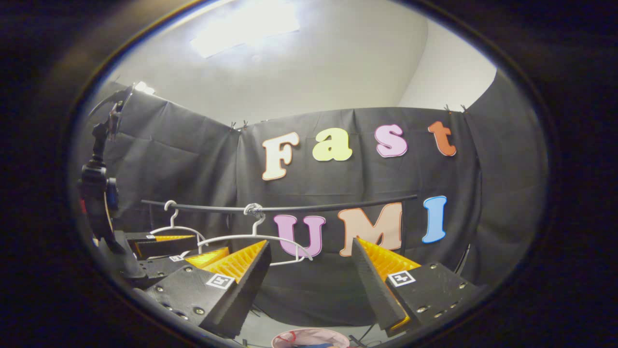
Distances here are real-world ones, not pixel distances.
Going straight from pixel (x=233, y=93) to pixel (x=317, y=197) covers 203.8cm.
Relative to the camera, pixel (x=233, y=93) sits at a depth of 166.7cm.
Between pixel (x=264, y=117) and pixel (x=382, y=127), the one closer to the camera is pixel (x=382, y=127).
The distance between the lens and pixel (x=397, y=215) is 72.1cm.
